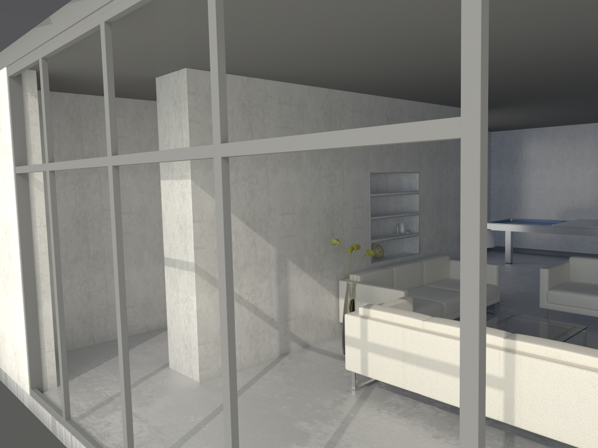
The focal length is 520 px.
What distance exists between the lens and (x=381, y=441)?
3194mm

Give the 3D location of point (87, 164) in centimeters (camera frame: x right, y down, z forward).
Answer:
(-116, -33, 285)

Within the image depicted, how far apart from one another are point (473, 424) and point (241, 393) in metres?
2.96

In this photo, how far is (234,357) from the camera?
201 cm

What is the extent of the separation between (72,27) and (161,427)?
8.31 feet

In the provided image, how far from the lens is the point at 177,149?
215 centimetres

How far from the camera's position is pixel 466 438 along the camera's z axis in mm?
1263

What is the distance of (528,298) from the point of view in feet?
22.1

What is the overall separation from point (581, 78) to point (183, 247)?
3.95 meters

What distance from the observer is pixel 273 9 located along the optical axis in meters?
2.65

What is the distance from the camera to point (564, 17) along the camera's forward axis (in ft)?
9.58

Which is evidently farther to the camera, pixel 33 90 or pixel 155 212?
pixel 155 212

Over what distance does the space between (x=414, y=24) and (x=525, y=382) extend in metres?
2.15

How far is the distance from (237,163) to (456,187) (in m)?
3.54

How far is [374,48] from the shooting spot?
3.51 meters

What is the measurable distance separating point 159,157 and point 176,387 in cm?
248

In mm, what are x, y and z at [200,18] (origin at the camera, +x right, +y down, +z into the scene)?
(-529, -1103, 2784)

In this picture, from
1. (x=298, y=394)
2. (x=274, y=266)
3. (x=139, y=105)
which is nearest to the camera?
(x=298, y=394)

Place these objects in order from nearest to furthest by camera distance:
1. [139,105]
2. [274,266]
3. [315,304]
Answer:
[274,266] → [315,304] → [139,105]

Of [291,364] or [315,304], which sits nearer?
[291,364]

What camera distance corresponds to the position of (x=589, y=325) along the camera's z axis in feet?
18.1

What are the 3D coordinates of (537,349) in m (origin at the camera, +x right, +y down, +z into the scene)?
(1.37, 0.72, 2.96)

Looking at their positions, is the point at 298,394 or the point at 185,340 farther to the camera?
the point at 185,340
